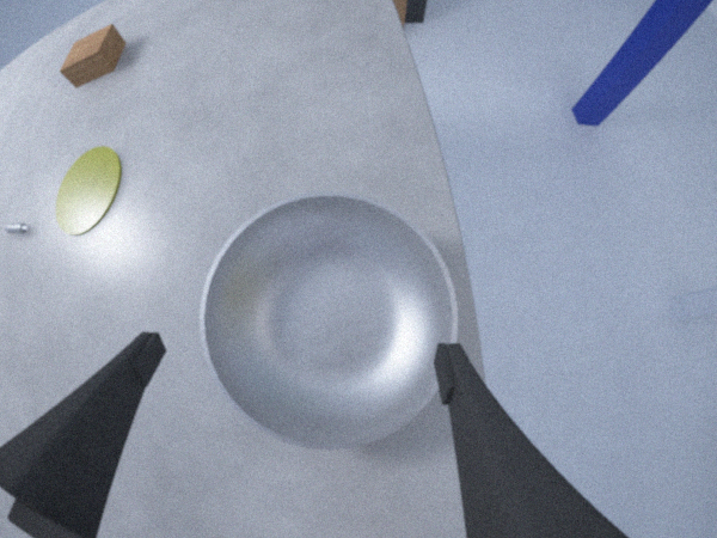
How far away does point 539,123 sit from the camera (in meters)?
1.048

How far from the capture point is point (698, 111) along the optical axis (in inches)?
43.42

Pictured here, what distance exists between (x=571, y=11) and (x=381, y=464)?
2158 millimetres

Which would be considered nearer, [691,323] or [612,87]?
[612,87]

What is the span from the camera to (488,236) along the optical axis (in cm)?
96.3

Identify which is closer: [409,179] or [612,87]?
[409,179]

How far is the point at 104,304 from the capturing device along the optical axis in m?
0.217

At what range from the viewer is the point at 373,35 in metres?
0.264

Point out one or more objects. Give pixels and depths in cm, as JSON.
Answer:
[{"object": "coaster", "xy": [89, 190], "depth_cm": 23.4}, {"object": "bowl", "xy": [328, 319], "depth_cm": 20.9}, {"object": "block", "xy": [93, 56], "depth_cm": 23.8}, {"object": "plug", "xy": [17, 228], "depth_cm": 22.4}]

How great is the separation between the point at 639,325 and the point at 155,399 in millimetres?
1319

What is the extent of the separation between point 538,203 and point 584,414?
693 mm

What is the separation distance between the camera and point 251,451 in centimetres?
19.6

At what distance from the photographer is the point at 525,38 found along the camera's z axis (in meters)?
1.148

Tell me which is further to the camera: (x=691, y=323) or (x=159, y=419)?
(x=691, y=323)

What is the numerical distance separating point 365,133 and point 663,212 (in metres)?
1.435

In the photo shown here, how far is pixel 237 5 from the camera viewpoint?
282 millimetres

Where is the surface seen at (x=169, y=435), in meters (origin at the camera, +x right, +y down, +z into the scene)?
(-0.135, 0.118, 0.197)

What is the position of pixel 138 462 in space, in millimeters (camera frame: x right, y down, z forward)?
(-167, 146, 192)
